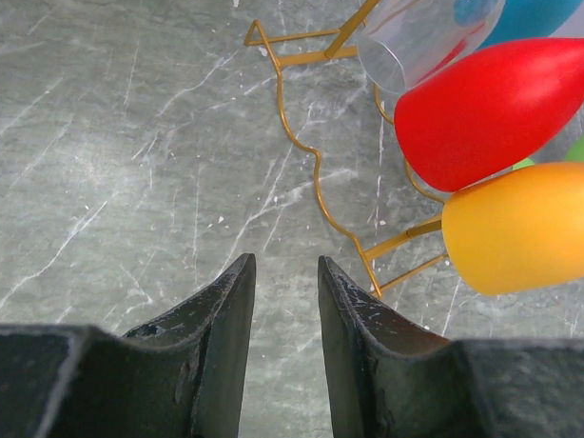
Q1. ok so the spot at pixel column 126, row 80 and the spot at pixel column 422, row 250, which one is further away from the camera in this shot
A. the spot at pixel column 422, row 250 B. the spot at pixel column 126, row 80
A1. A. the spot at pixel column 422, row 250

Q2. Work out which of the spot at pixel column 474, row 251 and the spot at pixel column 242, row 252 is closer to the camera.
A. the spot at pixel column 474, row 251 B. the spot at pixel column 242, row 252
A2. A. the spot at pixel column 474, row 251

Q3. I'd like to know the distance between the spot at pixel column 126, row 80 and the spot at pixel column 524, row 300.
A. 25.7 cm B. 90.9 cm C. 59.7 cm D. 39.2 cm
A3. C. 59.7 cm

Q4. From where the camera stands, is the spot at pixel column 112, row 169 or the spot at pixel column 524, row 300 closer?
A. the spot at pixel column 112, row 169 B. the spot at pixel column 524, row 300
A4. A. the spot at pixel column 112, row 169

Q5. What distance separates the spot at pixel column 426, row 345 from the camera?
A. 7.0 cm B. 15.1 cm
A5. A. 7.0 cm

